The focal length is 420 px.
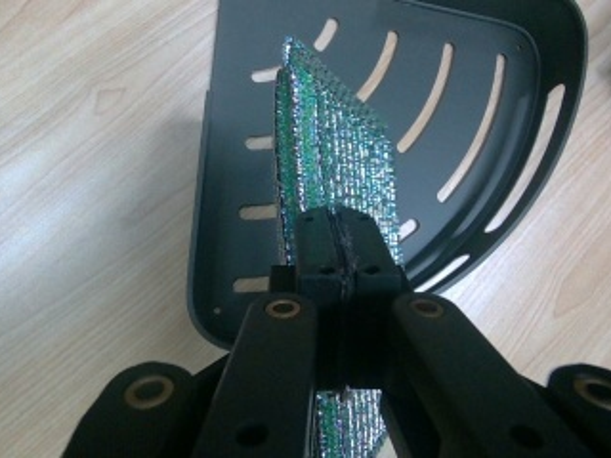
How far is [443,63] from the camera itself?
0.27 m

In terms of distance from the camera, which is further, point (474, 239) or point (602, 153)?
point (602, 153)

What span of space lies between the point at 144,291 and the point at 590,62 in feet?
1.12

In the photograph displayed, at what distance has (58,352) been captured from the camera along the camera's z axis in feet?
0.67

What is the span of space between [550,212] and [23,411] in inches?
12.97

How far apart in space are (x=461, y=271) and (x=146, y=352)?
0.17m

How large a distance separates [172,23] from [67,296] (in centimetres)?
16.1

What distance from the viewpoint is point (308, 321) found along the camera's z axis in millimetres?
70

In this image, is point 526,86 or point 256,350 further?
point 526,86

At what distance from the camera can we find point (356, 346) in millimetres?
84

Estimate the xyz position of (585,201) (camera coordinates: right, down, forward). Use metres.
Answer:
(0.193, -0.019, 0.290)

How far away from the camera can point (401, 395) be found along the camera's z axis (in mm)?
75

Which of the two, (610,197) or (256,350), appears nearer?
(256,350)

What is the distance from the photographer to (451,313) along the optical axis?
0.07 m

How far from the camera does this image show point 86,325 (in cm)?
20.7

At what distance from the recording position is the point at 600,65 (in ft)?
1.00

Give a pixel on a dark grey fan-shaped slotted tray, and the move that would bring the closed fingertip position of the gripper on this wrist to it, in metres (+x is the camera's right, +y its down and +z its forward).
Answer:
(499, 105), offset (0.123, -0.089, 0.164)

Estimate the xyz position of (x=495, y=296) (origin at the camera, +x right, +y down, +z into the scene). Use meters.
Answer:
(0.120, 0.043, 0.265)
